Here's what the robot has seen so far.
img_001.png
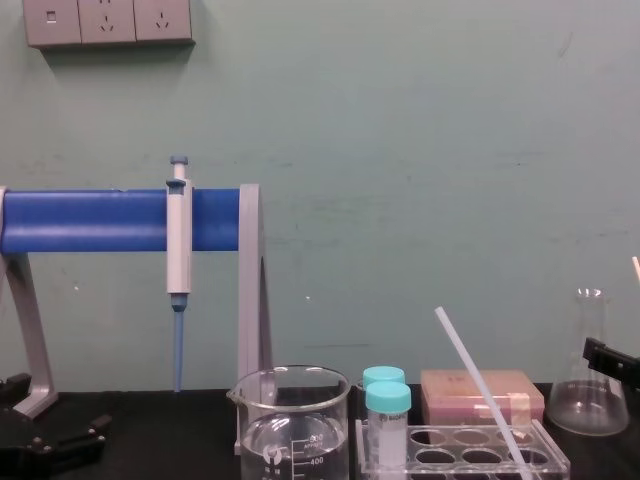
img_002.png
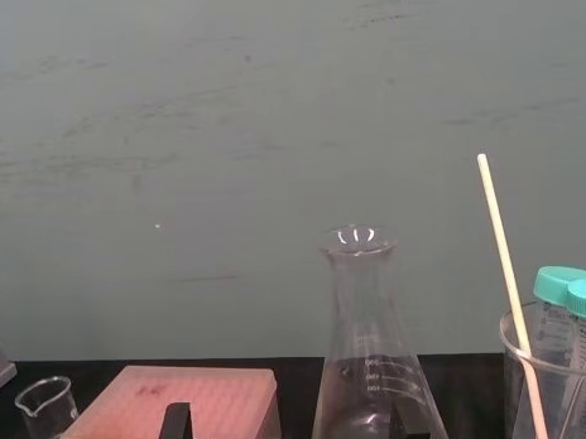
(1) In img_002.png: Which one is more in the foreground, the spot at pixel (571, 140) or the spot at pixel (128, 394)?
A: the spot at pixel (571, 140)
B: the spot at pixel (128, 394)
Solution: B
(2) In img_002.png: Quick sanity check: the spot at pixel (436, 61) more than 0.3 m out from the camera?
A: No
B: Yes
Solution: B
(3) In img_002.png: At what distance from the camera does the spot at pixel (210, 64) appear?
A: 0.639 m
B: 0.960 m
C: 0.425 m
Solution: A
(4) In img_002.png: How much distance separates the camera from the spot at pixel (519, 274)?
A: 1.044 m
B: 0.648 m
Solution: B
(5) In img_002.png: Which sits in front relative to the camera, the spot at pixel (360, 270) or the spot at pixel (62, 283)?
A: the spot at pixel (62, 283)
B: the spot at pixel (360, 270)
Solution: B
